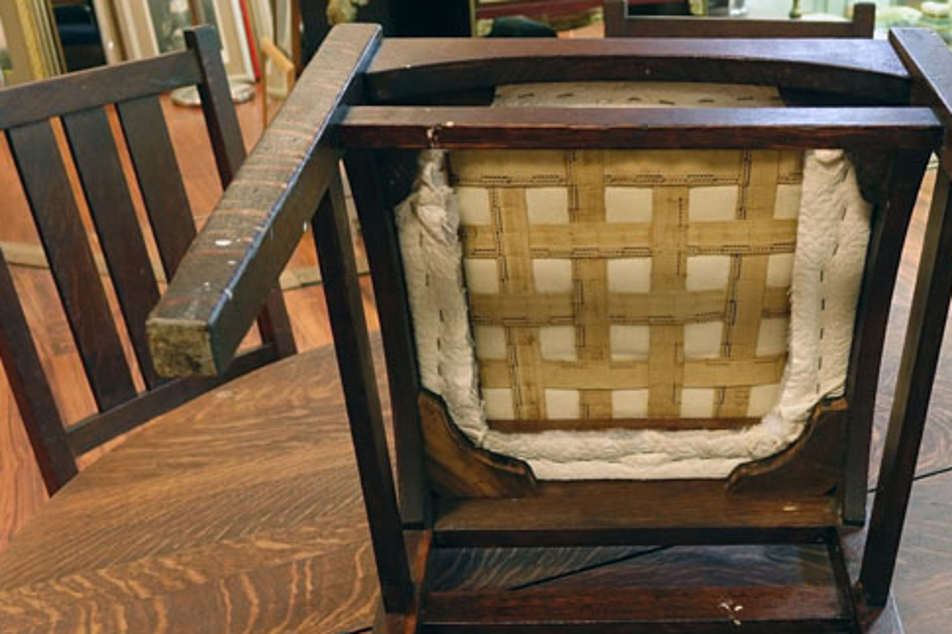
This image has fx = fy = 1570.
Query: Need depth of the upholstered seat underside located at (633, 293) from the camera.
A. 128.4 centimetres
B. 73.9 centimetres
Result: A. 128.4 centimetres
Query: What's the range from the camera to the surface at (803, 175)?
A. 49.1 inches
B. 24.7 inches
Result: A. 49.1 inches
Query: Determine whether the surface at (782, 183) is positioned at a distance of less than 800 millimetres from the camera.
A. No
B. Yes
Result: A. No
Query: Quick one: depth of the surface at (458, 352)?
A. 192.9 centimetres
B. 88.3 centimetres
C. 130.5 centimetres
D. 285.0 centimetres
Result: C. 130.5 centimetres
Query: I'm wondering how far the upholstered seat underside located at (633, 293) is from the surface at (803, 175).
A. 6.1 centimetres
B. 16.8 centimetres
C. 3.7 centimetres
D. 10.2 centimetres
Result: B. 16.8 centimetres
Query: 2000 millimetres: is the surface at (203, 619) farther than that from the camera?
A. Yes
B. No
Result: B. No
